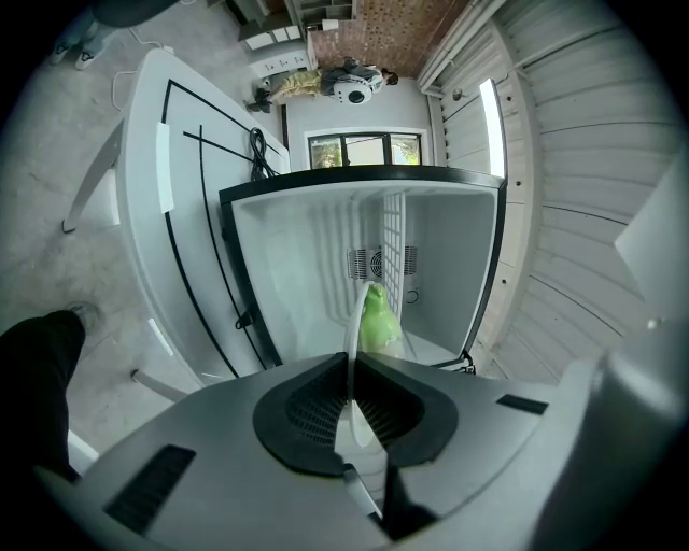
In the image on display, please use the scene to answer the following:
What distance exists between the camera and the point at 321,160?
8.749ft

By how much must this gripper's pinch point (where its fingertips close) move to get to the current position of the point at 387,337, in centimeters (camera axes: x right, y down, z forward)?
(2.3, -0.4, 0.7)

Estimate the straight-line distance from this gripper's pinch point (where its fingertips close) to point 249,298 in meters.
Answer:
0.23

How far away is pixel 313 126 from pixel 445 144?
240.8 cm

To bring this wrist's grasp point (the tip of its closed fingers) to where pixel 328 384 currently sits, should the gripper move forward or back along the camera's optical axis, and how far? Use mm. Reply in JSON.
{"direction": "back", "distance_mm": 28}

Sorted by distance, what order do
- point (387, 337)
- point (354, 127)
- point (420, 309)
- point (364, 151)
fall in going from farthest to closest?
point (364, 151)
point (354, 127)
point (420, 309)
point (387, 337)

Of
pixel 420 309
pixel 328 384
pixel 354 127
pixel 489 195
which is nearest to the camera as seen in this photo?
pixel 328 384

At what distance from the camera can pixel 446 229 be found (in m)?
0.34

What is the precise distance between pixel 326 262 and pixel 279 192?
10.74 inches

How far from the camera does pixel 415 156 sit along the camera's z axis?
105.28 inches

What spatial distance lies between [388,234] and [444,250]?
5.79 inches

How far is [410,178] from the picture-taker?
193mm

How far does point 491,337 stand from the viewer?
1699mm

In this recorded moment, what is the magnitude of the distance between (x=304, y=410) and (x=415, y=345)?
1.304 feet

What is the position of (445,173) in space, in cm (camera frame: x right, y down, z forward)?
(13.9, -14.1, 18.9)

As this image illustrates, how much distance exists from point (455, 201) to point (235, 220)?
400 millimetres

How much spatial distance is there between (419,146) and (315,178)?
12.074 feet

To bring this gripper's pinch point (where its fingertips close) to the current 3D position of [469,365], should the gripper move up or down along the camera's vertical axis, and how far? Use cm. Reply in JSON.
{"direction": "down", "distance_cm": 16.7}

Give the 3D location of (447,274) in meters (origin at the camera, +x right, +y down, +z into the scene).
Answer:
(0.245, 0.005, 0.361)

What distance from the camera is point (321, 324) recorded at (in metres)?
0.51

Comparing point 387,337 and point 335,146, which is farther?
point 335,146

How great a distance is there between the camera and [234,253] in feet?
0.76

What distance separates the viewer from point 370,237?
17.00 inches

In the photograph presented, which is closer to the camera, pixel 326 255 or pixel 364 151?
pixel 326 255

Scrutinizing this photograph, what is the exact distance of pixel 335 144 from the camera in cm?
254.9

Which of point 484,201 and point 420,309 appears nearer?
point 484,201

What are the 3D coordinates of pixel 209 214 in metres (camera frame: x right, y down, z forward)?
(-0.219, -0.093, 0.206)
